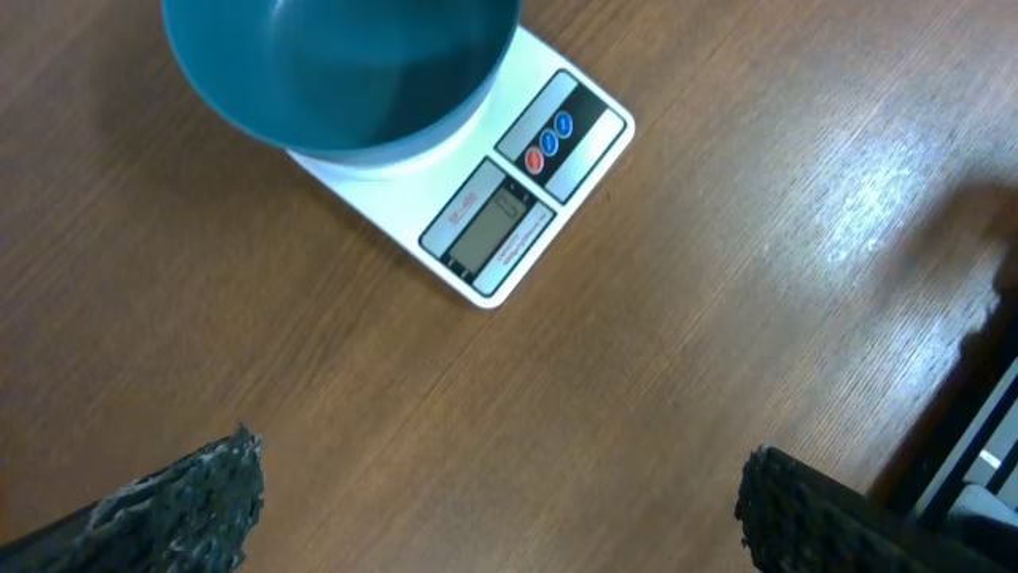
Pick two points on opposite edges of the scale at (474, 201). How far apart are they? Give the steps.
Physical size ≈ 15.3 cm
Opposite edges: (390, 235), (544, 43)
Size in the image = √((544 − 390)² + (235 − 43)²) = 246 px
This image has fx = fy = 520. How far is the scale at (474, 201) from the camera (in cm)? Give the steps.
Distance from the camera = focal length × physical size / size in the image = 520 × 15.3 / 246 = 32.3 cm
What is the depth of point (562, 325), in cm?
32.3
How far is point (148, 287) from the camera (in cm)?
32.4
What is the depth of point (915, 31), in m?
0.346
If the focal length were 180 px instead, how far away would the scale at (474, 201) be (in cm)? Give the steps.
Distance from the camera = focal length × physical size / size in the image = 180 × 15.3 / 246 = 11.2 cm
